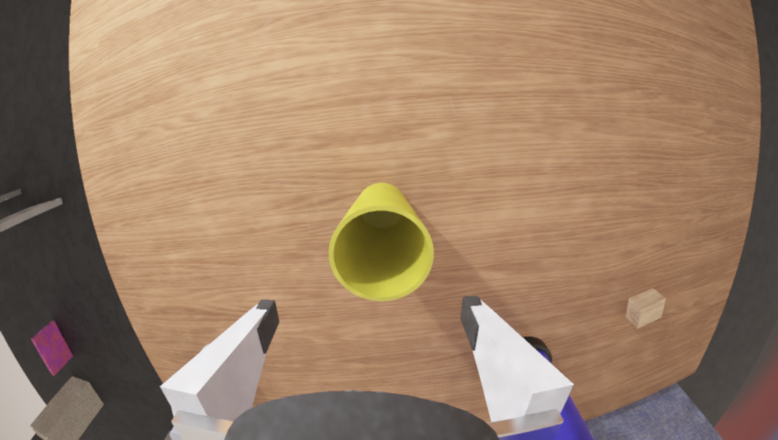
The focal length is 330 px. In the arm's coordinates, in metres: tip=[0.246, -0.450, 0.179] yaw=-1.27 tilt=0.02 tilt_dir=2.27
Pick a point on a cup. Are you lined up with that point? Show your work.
Cup: at (381, 246)
Where the gripper would land: (375, 212)
Offset right in the picture ≈ 0.006 m
Offset up in the picture ≈ -0.019 m
Picture right, in the arm's axes = (cos(yaw), sin(yaw)) = (cos(-1.27), sin(-1.27)) = (0.296, -0.955)
Picture up, in the arm's axes = (-sin(yaw), cos(yaw)) = (0.955, 0.296)
Move = offset right × picture right + offset up × picture up = 0.006 × (0.296, -0.955) + (-0.019) × (0.955, 0.296) = (-0.016, -0.011) m
Goal = tip + move = (0.246, -0.450) + (-0.016, -0.011) = (0.230, -0.461) m
Distance to move = √((-0.016)² + (-0.011)²) = 0.019 m
Lined up (within 0.02 m)? 0.019 < 0.02, so yes
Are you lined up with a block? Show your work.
Block: at (645, 308)
Where the gripper would land: (375, 212)
Offset right in the picture ≈ 0.347 m
Offset up in the picture ≈ -0.127 m
Picture right, in the arm's axes = (cos(yaw), sin(yaw)) = (cos(-1.27), sin(-1.27)) = (0.296, -0.955)
Picture up, in the arm's axes = (-sin(yaw), cos(yaw)) = (0.955, 0.296)
Move = offset right × picture right + offset up × picture up = 0.347 × (0.296, -0.955) + (-0.127) × (0.955, 0.296) = (-0.019, -0.369) m
Goal = tip + move = (0.246, -0.450) + (-0.019, -0.369) = (0.227, -0.819) m
Distance to move = √((-0.019)² + (-0.369)²) = 0.369 m
Lined up (within 0.02 m)? 0.369 ≥ 0.02, so no
